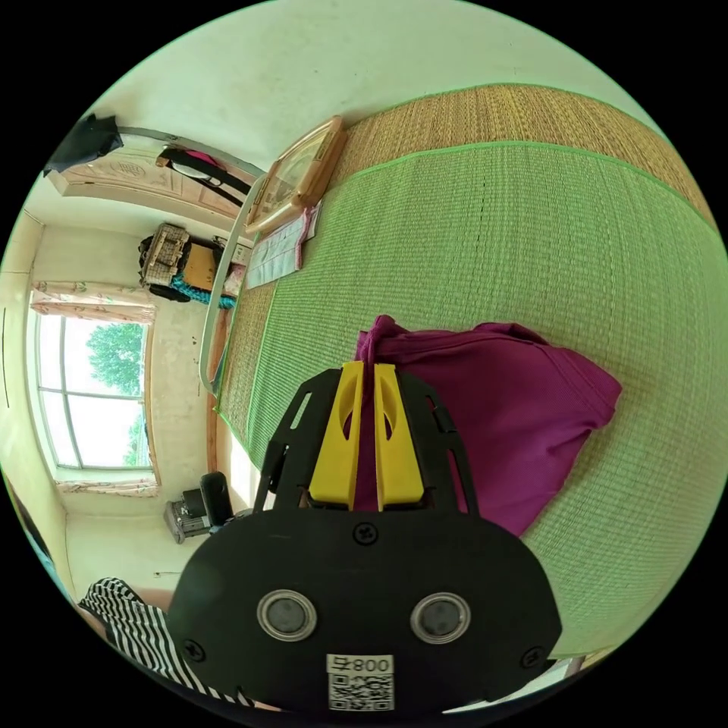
<question>Tell me how far into the scene pixel (199, 389) sits, measured from the camera. A rough figure will do. Answer in a sentence.</question>
<answer>I'd estimate 211 cm.</answer>
<question>Which one's nearer, pixel (200, 503) or pixel (392, 182)? Answer in a sentence.</question>
<answer>Pixel (392, 182) is in front.</answer>
<question>Using depth, how far is pixel (440, 471) from pixel (199, 389)? A rough figure will do. Tell me briefly.</question>
<answer>284 cm</answer>
<question>In this picture, how far from the camera is pixel (440, 471)? A rough figure will do. Tell me briefly.</question>
<answer>About 6 cm.</answer>
<question>Can you estimate how far pixel (268, 258) is from pixel (392, 182)? A rough figure will do. Tell me briefly.</question>
<answer>35 cm or so.</answer>
<question>How far into the scene is pixel (280, 357), counting from the camera? A rough figure will do. Answer in a sentence.</question>
<answer>The camera is 40 cm from pixel (280, 357).</answer>
<question>quick check: pixel (268, 258) or pixel (327, 222) closer to cam? Answer in a sentence.</question>
<answer>The closer one is pixel (327, 222).</answer>
